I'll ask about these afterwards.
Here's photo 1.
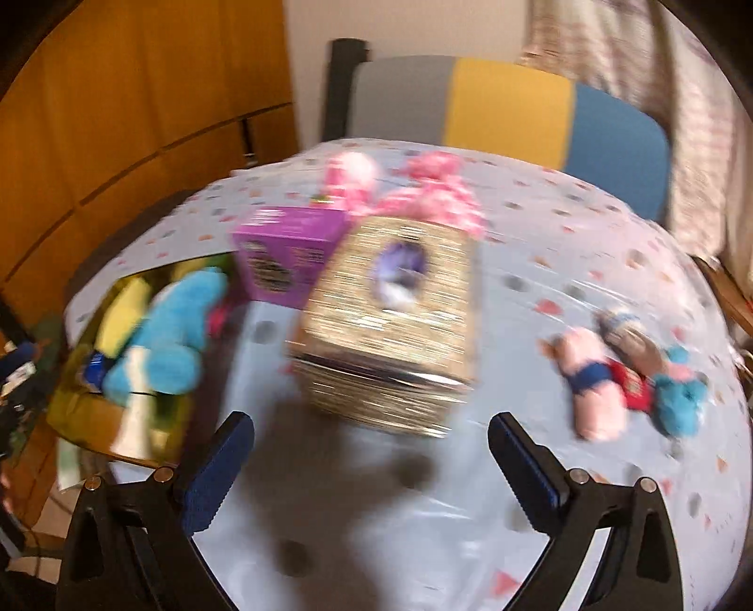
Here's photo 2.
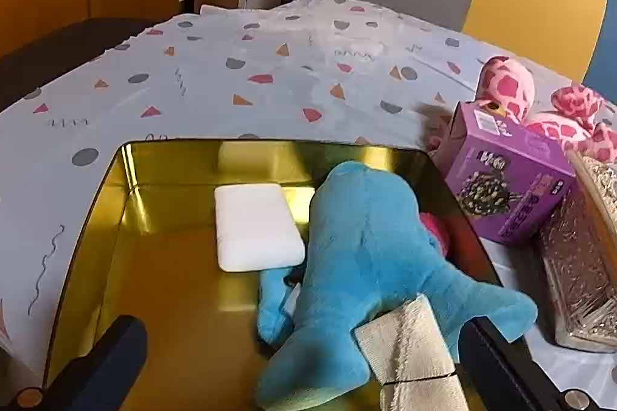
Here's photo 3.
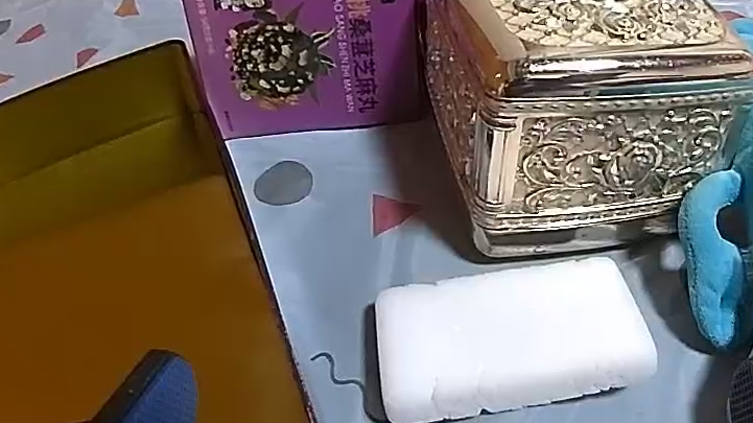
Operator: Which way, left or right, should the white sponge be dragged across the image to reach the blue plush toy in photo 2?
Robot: Right.
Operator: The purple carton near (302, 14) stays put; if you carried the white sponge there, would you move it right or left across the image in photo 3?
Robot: Left.
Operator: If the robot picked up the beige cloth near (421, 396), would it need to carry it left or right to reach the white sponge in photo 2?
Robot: Left.
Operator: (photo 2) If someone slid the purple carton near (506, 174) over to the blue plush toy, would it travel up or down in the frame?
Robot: Down.
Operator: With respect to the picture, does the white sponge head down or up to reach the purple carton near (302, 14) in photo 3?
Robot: Up.
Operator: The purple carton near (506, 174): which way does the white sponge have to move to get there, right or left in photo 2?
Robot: Right.
